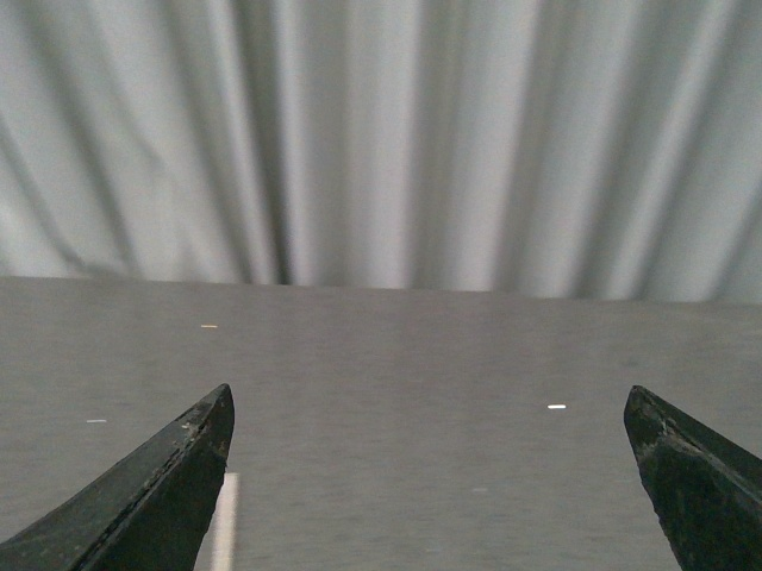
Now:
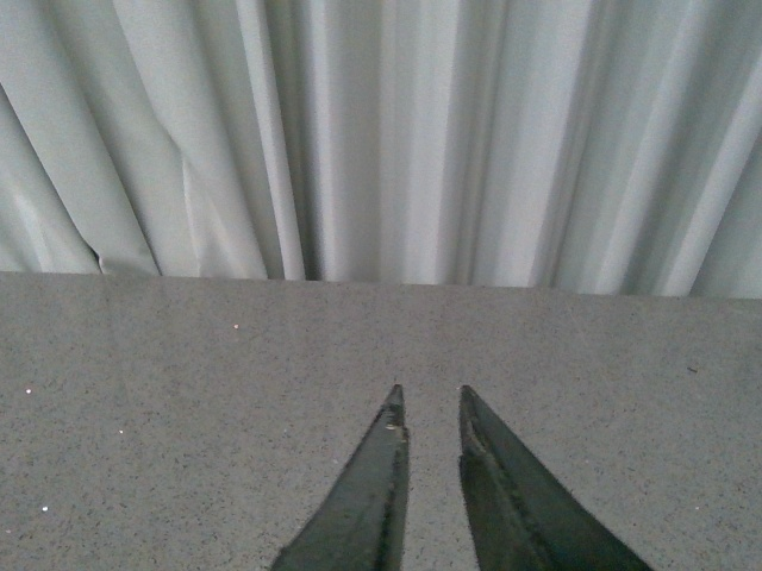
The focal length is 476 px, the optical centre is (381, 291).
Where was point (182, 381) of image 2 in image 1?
[157, 376]
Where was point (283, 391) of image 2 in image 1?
[253, 385]
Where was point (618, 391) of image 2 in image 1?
[562, 384]
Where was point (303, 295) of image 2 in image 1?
[272, 298]
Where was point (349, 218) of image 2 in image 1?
[318, 224]
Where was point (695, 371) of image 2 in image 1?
[633, 366]
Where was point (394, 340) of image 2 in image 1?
[359, 339]
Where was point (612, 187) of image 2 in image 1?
[561, 199]
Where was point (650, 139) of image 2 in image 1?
[593, 156]
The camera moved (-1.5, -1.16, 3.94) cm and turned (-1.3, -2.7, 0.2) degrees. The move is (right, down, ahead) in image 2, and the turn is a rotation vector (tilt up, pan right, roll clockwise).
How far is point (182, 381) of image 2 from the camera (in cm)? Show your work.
In image 1: (157, 376)
Lens distortion: small
Corrected for the turn = (157, 376) rotated by (1.3, 2.7, -0.2) degrees = (185, 364)
Disparity in y = 364 - 381 = -17 px
Pixels from centre = 364 - 291 = 73 px
Depth = (focal length * move down - pixels from centre * move ahead) / disparity = (476 * (-1.16) - 73 * 3.94) / (-17) = (-552.16 - 287.62) / (-17) = -839.78 / (-17) = 49.4 cm
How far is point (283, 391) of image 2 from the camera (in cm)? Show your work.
In image 1: (253, 385)
Lens distortion: small
Corrected for the turn = (253, 385) rotated by (1.3, 2.7, -0.2) degrees = (278, 373)
Disparity in y = 373 - 391 = -18 px
Pixels from centre = 373 - 291 = 82 px
Depth = (focal length * move down - pixels from centre * move ahead) / disparity = (476 * (-1.16) - 82 * 3.94) / (-18) = (-552.16 - 323.08) / (-18) = -875.24 / (-18) = 48.6 cm
